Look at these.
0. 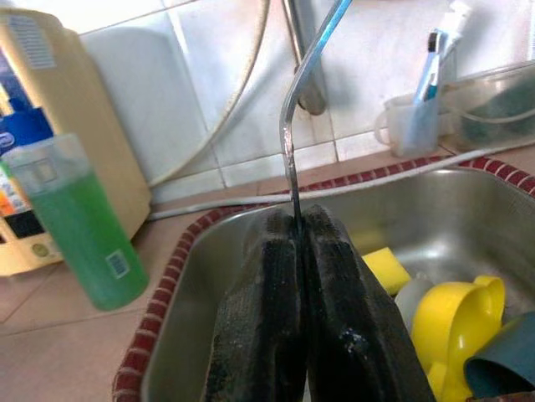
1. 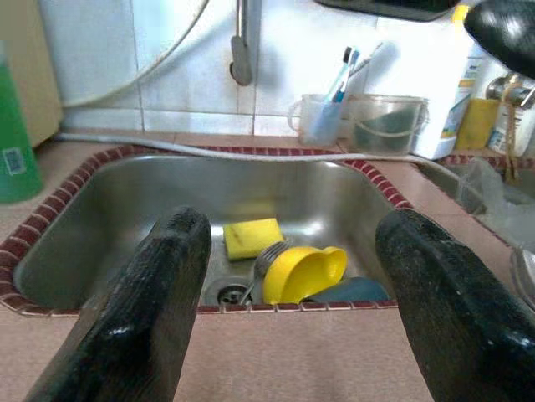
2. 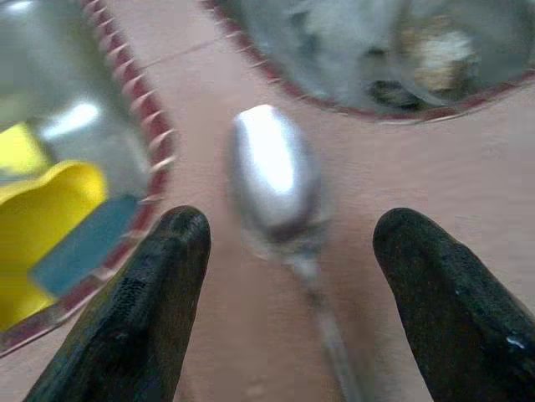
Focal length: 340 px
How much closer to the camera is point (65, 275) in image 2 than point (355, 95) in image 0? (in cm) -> 27.4 centimeters.
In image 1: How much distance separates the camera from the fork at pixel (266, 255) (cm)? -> About 43.6 centimeters.
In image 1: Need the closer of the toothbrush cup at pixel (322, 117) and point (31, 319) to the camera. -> Point (31, 319).
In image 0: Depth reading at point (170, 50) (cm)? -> About 47.5 centimeters.
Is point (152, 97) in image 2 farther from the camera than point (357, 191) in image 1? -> Nope.
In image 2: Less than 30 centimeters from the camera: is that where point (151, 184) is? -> Yep.
